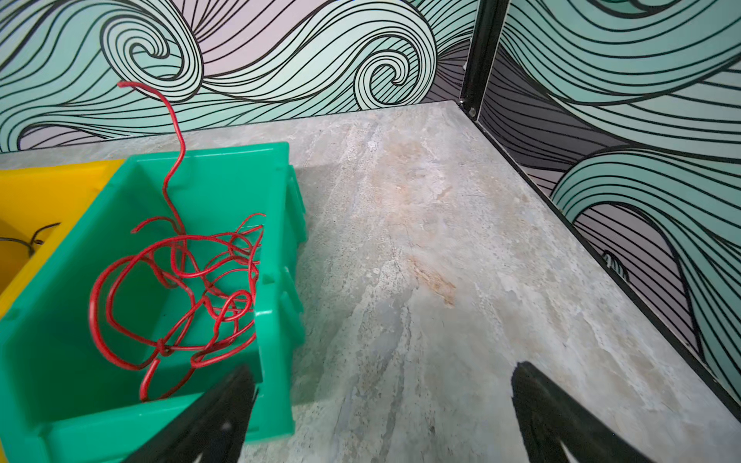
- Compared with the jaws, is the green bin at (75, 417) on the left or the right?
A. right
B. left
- B
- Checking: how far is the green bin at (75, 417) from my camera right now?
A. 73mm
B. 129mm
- B
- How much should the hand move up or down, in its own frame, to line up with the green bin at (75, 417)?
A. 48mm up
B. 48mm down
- B
